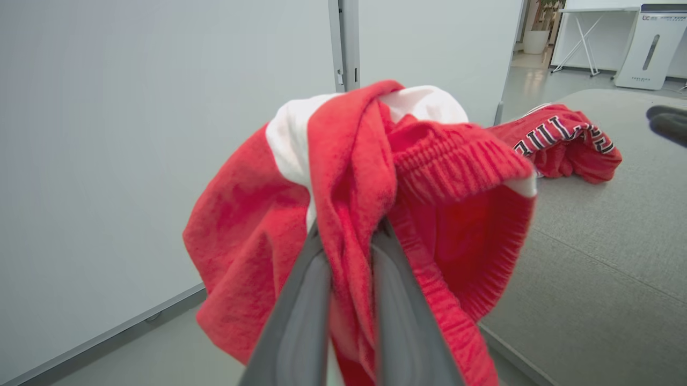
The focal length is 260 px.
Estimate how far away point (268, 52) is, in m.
0.54
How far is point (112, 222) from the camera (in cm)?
46.7
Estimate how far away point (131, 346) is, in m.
0.57
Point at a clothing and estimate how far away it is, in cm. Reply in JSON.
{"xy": [554, 135], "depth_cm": 36.4}
